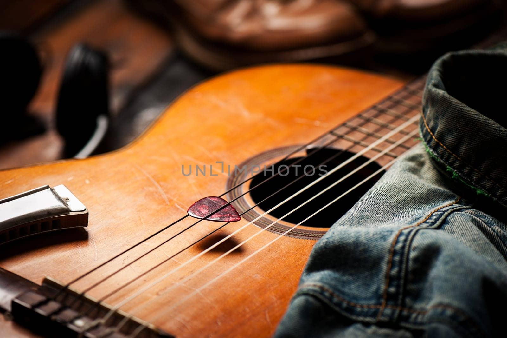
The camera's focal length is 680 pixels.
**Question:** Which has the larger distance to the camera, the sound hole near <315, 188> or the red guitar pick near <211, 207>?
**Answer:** the sound hole

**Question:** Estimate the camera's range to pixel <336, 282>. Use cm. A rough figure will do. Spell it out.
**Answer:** thirty centimetres

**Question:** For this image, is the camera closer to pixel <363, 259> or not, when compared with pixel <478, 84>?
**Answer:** yep

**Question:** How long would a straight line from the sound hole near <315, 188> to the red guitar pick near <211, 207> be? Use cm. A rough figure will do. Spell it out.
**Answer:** ten centimetres

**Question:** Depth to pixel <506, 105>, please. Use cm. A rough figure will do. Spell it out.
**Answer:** thirty-nine centimetres

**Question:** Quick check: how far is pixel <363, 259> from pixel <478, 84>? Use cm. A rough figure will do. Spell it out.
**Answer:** fifteen centimetres

